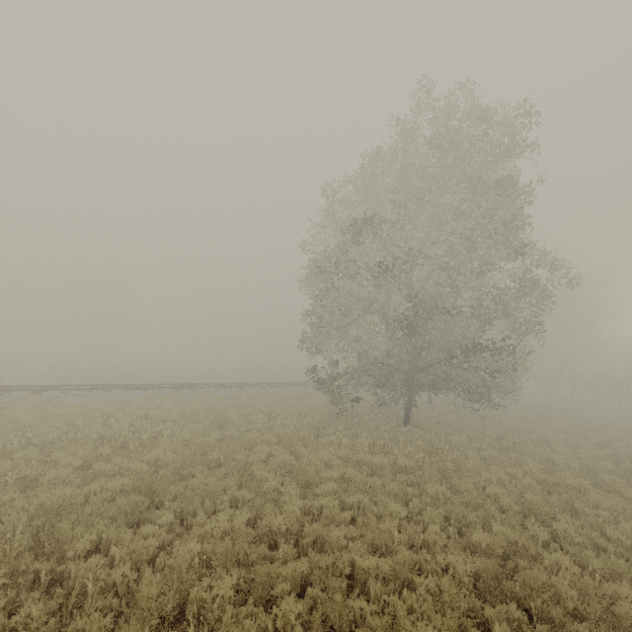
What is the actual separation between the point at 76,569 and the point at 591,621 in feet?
27.2

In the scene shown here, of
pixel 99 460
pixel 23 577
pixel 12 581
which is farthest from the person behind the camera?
pixel 99 460

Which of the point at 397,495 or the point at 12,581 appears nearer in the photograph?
the point at 12,581

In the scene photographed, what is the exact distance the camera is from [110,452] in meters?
10.1

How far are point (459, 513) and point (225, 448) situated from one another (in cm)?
765

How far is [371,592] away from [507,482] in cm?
771

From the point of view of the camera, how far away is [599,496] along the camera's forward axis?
10148 millimetres

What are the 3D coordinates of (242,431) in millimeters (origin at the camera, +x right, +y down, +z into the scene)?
(-3336, 5216, 14328)

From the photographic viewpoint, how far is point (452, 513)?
26.0ft

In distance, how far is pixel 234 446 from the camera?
11.6 metres

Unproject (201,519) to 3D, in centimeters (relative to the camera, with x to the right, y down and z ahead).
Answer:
(-252, 450, 698)

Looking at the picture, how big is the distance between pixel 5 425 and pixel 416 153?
72.0 ft

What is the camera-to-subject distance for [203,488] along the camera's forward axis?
8.47m

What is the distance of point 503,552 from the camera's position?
7133 mm

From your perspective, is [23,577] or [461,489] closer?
[23,577]

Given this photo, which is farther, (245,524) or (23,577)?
(245,524)

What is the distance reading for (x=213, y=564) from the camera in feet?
18.3

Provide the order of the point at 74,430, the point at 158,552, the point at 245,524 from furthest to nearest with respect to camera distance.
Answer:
the point at 74,430 → the point at 245,524 → the point at 158,552

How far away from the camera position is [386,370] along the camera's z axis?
19.8 metres

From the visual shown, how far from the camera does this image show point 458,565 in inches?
228
